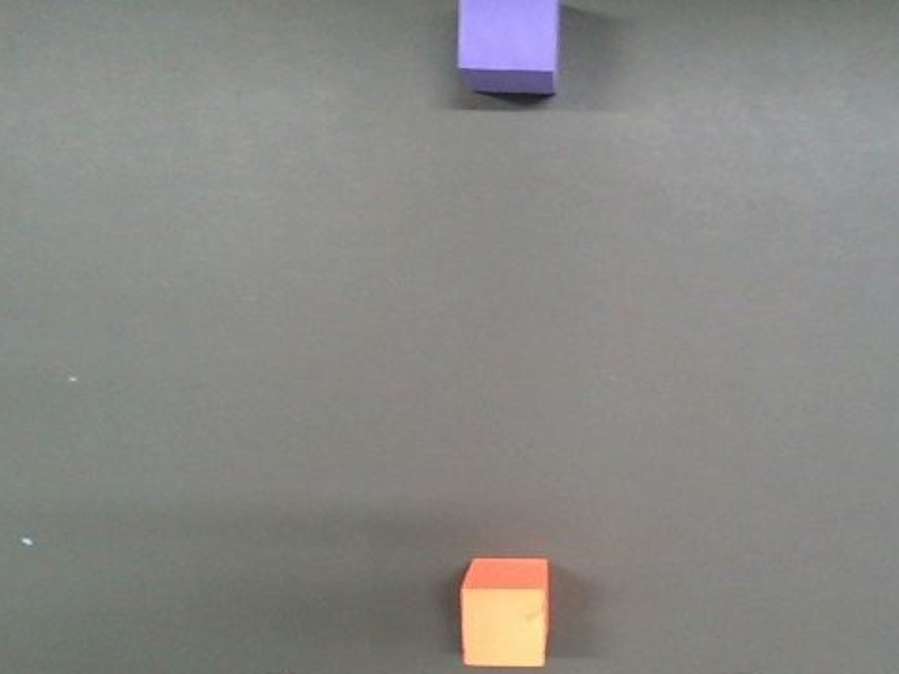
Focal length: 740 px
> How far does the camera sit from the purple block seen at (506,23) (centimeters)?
Approximately 45.7 cm.
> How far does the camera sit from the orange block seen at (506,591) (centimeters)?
Approximately 54.0 cm.
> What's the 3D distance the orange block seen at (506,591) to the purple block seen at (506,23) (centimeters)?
Approximately 38.2 cm.
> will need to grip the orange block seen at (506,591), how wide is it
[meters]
Approximately 0.063 m.
